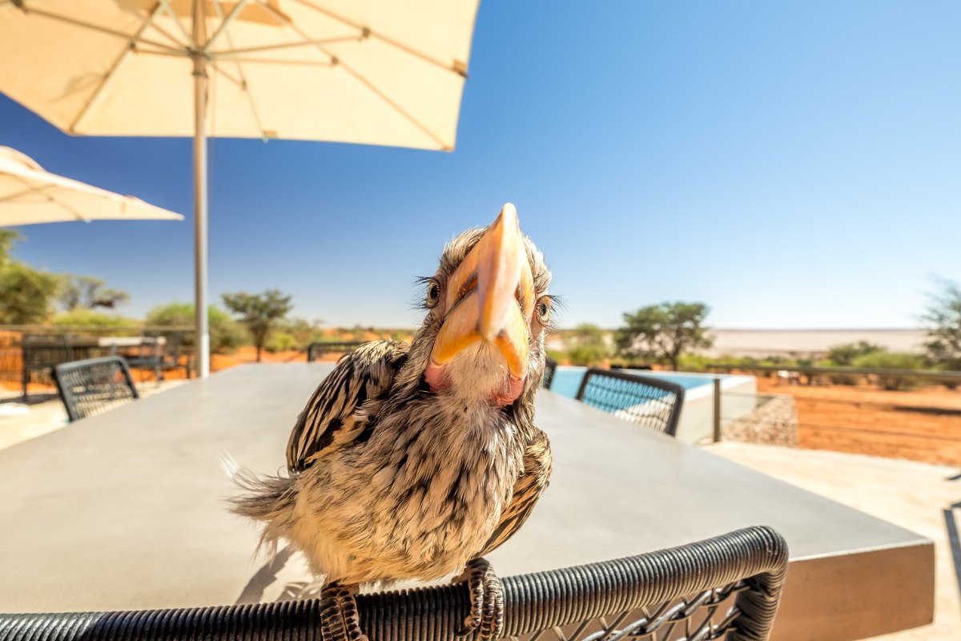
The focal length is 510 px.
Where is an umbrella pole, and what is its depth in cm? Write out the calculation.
Position in the image: (199, 211)
Edges: (199, 3), (202, 377)
Size in the image = sqrt((202 - 199)**2 + (377 - 3)**2) = 374 px
Actual size ~ 185.0 cm
Depth = focal length * actual size / size in the image = 510 * 185.0 / 374 = 252.3 cm
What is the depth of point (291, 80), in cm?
263.7
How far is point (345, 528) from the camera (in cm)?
44.9
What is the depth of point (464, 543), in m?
0.453
